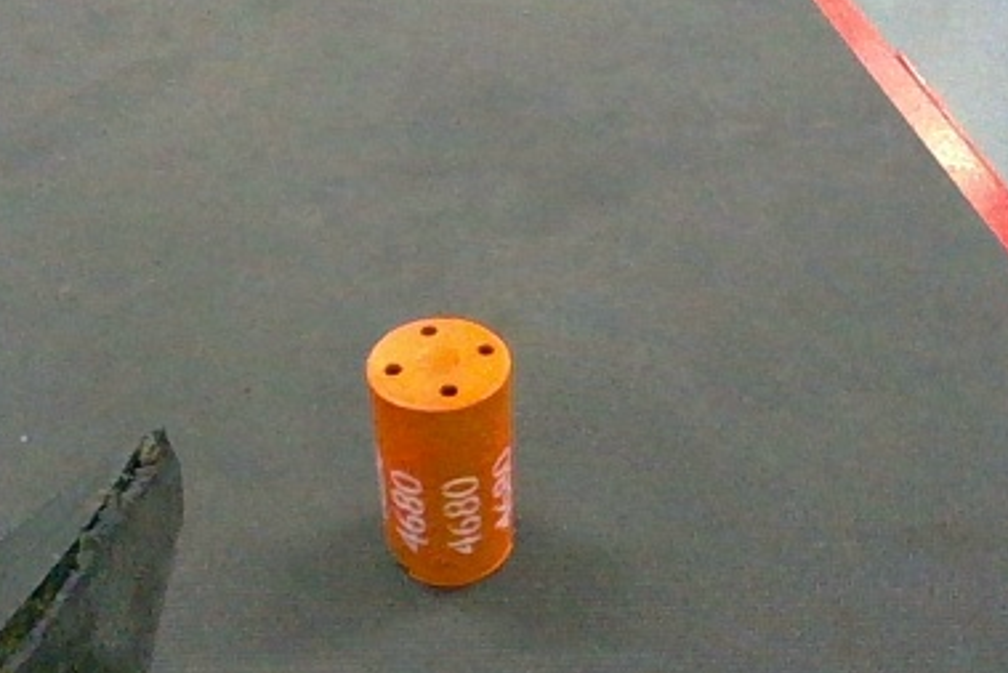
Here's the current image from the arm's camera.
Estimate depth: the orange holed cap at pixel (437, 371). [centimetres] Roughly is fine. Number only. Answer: 32
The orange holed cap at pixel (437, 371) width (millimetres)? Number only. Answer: 41
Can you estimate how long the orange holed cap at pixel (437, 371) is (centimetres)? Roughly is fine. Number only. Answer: 9
